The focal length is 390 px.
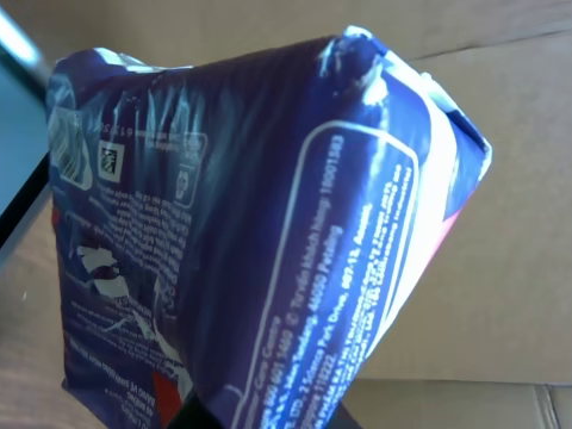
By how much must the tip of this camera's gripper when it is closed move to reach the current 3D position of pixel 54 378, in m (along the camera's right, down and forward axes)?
(-0.132, 0.063, 0.126)

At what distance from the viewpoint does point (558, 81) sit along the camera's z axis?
0.218m

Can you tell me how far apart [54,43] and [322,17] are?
0.466ft

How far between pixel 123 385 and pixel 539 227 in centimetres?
33.9

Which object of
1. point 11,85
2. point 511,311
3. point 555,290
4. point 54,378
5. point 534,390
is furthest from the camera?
point 534,390

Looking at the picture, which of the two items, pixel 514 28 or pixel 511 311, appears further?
pixel 511 311

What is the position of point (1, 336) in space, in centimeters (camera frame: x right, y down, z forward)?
(-15.0, 6.5, 19.4)

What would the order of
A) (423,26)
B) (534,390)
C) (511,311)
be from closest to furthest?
(423,26) < (511,311) < (534,390)

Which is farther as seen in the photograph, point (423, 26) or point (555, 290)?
point (555, 290)

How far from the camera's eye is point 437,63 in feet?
0.687

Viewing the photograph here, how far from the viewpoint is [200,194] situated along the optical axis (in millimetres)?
73

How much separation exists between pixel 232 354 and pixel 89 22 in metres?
0.196

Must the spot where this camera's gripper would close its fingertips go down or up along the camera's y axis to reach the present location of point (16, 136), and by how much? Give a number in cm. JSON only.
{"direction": "up", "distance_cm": 6.2}

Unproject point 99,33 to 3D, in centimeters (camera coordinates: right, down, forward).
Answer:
(-9.7, -9.4, 19.4)

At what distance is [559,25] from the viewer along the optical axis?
193 mm

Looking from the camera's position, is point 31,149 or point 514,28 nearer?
point 31,149

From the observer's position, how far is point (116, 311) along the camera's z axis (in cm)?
10.0

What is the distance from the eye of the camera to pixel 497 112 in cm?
23.6

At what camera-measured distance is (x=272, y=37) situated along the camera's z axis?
0.197 meters

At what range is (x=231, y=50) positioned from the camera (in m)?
0.203

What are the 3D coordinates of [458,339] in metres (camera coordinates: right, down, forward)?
(0.226, 0.164, 0.522)

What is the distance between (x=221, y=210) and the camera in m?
0.069

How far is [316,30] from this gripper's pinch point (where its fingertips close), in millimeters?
163

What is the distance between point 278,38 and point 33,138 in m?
0.125

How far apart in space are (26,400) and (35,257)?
7.9 centimetres

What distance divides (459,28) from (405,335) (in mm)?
425

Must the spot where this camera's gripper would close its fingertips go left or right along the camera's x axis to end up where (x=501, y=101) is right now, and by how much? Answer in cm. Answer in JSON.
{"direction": "right", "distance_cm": 13.0}
